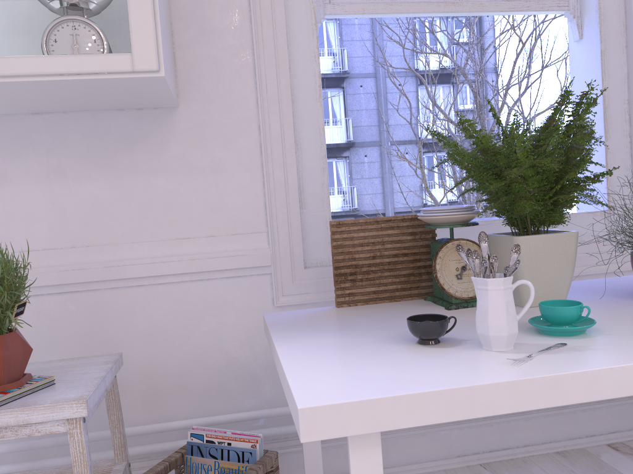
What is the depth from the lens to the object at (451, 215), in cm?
143.3
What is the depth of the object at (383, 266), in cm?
151.0
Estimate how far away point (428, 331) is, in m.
1.03
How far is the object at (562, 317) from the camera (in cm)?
106.3
